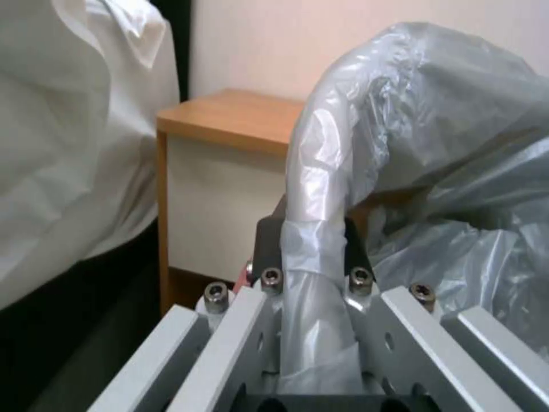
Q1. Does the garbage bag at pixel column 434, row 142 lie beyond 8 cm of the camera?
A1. yes

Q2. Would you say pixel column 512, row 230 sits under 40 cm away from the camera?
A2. yes

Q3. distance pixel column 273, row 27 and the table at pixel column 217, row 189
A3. roughly 37.1 cm

